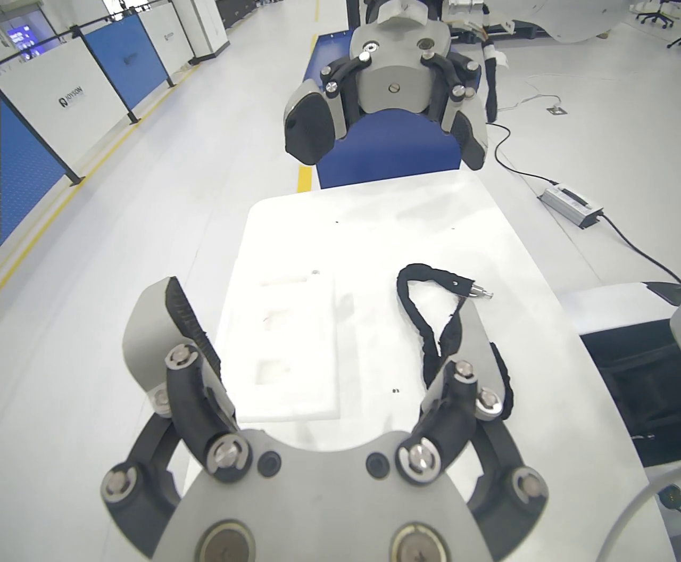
Which has the larger distance to the camera, the point at <104, 377> or the point at <191, 358>? The point at <104, 377>.
depth from camera for the point at <571, 228> 1.22 m.
If I drew a straight line from the point at <102, 260> to the point at <199, 434>, how long would it be? 2.24 m.
the depth at the point at <88, 46>? 2.65 m.
Which has the lower depth value, the point at <102, 260> or the point at <281, 8>? The point at <102, 260>.
Next, the distance between the point at <104, 377> and the point at <281, 8>. 8.03 m.
